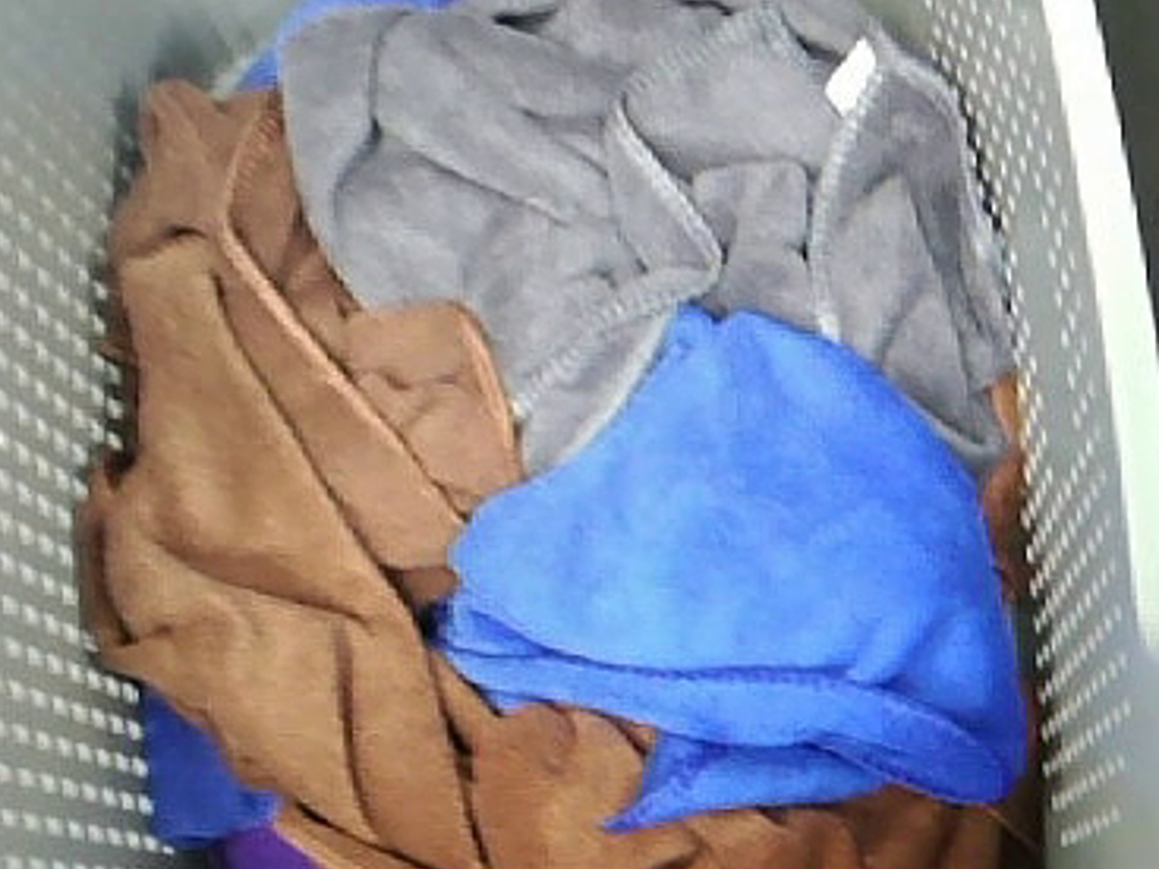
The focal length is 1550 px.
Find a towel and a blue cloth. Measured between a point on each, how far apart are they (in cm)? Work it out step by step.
Towel: at (634, 130), depth: about 44.4 cm
Blue cloth: at (754, 577), depth: about 41.0 cm
Gap in the image plane: about 13.3 cm
Depth gap = 44.4 - 41.0 = 3.4 cm
Distance = sqrt(gap in the image plane^2 + depth gap^2) = sqrt(13.3^2 + 3.4^2) = 13.7 cm
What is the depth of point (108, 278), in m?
0.436
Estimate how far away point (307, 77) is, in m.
0.425
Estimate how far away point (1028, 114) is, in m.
0.377
